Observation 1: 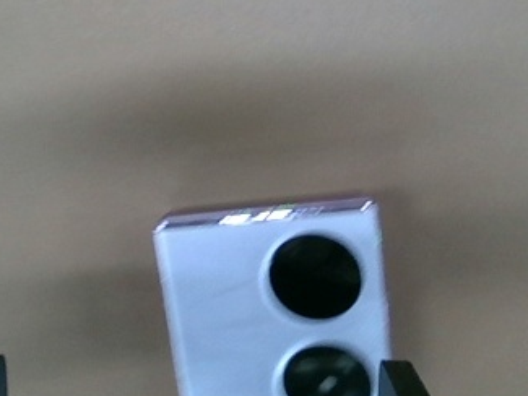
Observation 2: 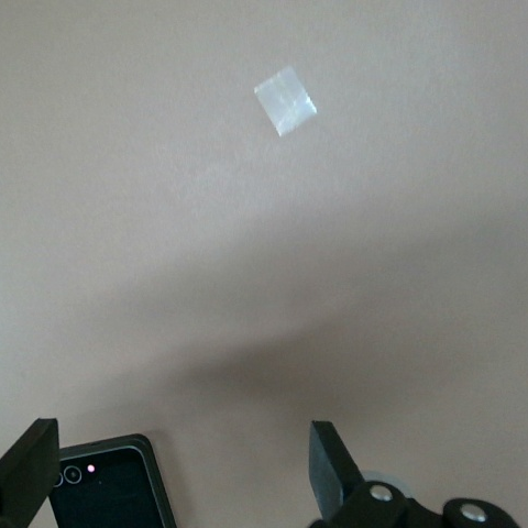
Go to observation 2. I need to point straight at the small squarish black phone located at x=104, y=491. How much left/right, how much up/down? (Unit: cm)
left by 5.9 cm / down by 8.8 cm
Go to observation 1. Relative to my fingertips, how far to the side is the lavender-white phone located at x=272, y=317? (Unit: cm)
right by 2.3 cm
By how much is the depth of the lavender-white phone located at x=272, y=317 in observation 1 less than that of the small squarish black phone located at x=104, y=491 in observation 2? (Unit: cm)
5.8 cm
